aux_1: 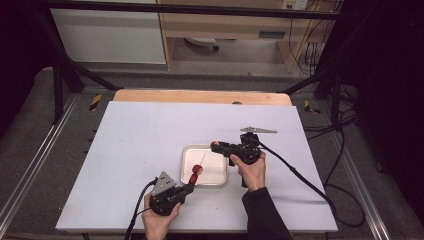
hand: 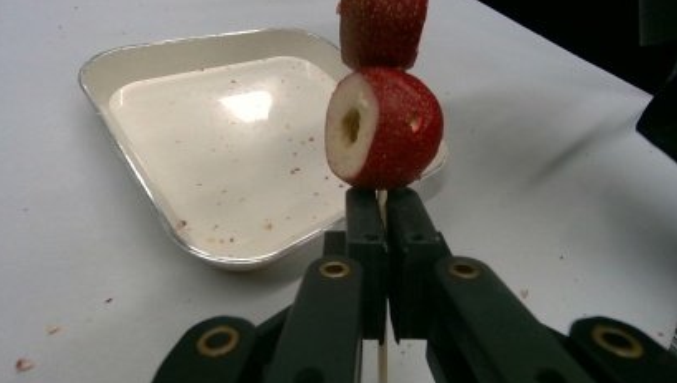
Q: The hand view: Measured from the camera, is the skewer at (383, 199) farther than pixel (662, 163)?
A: no
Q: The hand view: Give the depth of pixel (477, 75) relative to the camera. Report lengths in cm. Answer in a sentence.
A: It's roughly 31.3 cm from the lens.
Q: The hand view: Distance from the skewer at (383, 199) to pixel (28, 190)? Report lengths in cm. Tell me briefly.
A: ~14.5 cm
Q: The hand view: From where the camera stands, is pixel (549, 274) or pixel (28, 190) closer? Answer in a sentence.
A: That would be pixel (28, 190).
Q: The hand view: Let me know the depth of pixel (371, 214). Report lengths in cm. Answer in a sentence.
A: It's 8.6 cm away.
